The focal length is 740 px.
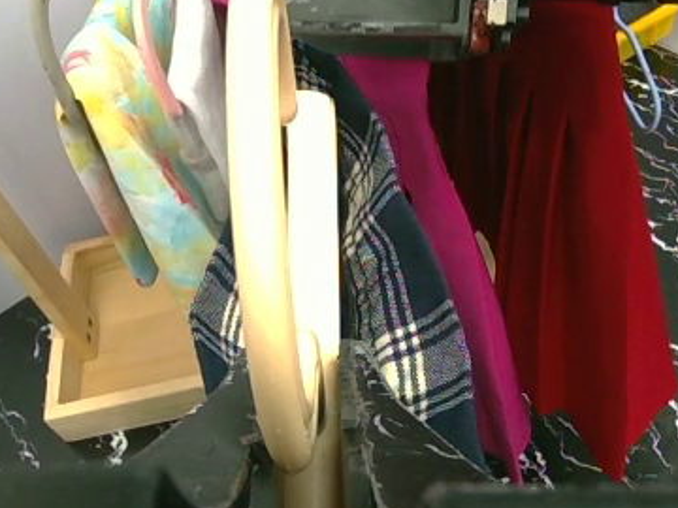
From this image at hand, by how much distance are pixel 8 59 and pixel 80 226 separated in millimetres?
239

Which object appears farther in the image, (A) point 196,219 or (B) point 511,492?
(A) point 196,219

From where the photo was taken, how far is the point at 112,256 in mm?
901

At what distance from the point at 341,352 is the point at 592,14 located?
0.898 ft

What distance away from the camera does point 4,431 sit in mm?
789

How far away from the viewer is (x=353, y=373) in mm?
117

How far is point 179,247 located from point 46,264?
34.6 cm

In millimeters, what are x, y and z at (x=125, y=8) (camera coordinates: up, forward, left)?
(156, 464, 136)

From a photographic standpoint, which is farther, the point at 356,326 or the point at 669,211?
the point at 669,211

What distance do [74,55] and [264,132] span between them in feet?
1.206

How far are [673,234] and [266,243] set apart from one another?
2.664 feet

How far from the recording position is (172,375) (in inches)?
30.84

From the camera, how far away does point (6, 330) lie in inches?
34.58

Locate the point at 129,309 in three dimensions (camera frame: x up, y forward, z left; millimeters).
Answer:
(-65, 851, 245)

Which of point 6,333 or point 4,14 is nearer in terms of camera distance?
point 4,14

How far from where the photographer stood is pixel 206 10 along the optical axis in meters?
0.477

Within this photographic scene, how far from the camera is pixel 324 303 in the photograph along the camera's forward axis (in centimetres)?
12.6

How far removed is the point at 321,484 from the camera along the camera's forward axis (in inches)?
3.99

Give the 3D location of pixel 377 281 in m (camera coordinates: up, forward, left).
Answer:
(-0.006, 0.156, -0.008)

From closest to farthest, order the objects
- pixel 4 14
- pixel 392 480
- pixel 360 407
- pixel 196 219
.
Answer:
pixel 392 480
pixel 360 407
pixel 196 219
pixel 4 14

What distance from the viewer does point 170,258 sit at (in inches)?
17.74

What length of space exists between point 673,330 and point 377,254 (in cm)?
66.4

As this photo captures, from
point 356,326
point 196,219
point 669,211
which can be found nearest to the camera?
point 356,326
